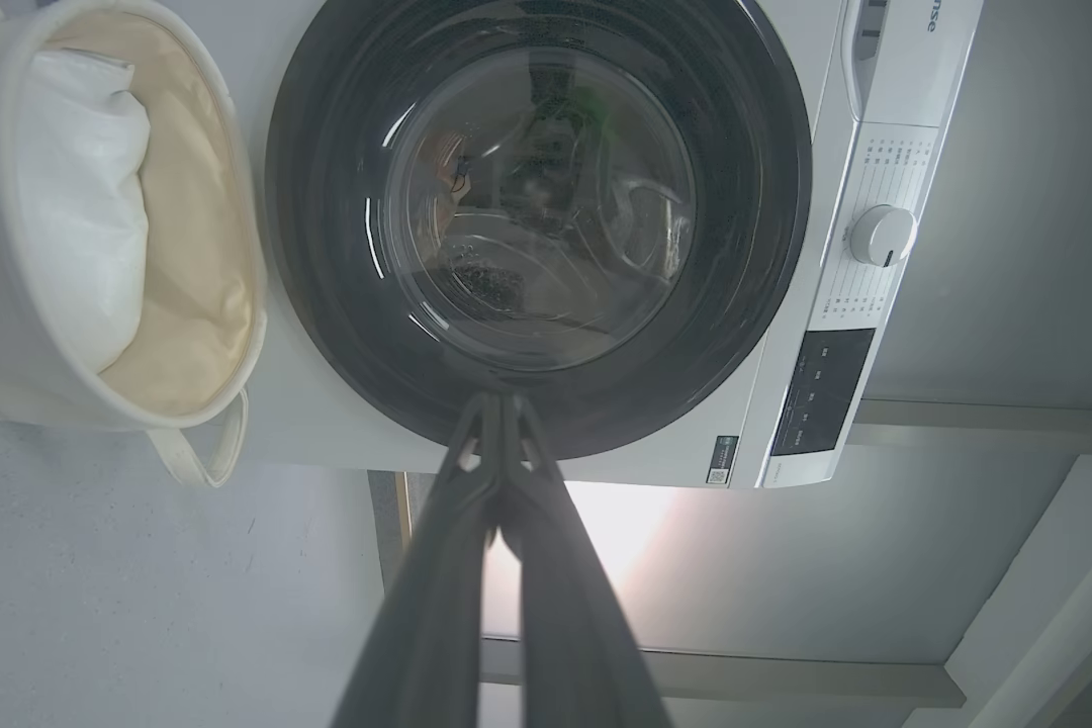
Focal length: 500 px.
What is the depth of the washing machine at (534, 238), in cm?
46.8
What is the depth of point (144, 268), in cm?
49.3
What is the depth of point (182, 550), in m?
0.727
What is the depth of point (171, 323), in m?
0.479
